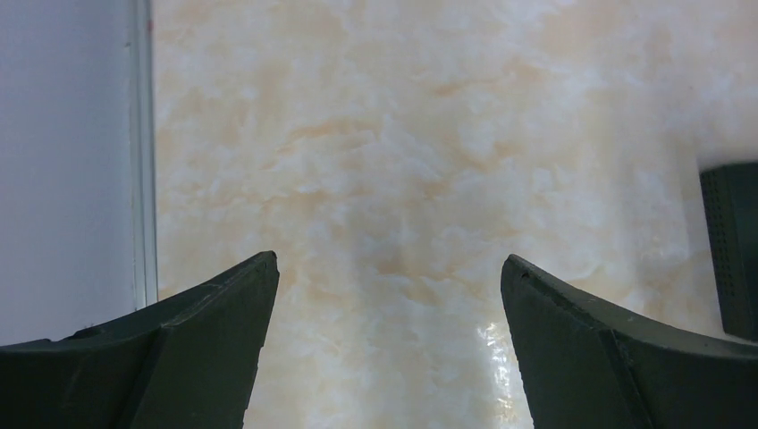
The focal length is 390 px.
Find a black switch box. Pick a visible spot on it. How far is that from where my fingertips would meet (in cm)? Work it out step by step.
Where the fingertips would meet: pixel (385, 264), depth ~ 14.9 cm
Black switch box: pixel (728, 180), depth ~ 21.4 cm
Forward = object depth - fingertip depth = 21.4 - 14.9 = 6.5 cm
Right of the fingertips ~ 19.3 cm
Down from the fingertips ~ -3.8 cm
Straight-line distance = sqrt(forward**2 + right**2 + down**2) = sqrt(6.5**2 + 19.3**2 + (-3.8)**2) = 20.7 cm
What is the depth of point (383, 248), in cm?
27.6
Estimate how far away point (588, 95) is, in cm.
25.7
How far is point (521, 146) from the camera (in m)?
0.263
